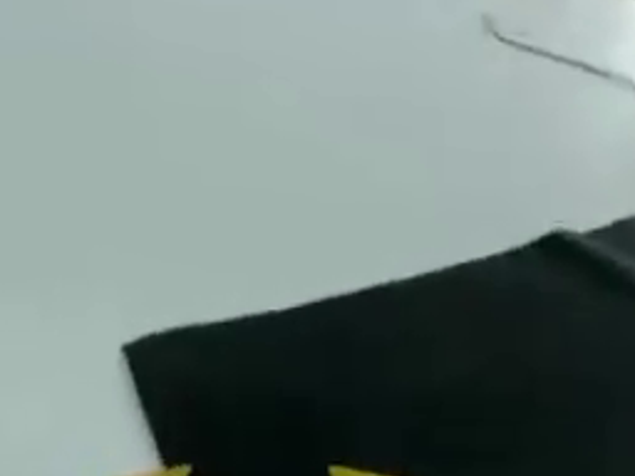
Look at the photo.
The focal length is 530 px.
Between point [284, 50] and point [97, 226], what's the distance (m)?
0.173 m
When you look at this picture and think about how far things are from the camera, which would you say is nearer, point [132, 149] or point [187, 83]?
point [132, 149]
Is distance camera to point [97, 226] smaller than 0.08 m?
no
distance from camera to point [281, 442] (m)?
0.139 m
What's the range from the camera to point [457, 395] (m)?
0.159 m
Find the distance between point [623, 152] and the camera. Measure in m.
0.314 m
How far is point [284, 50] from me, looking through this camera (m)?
0.303 m
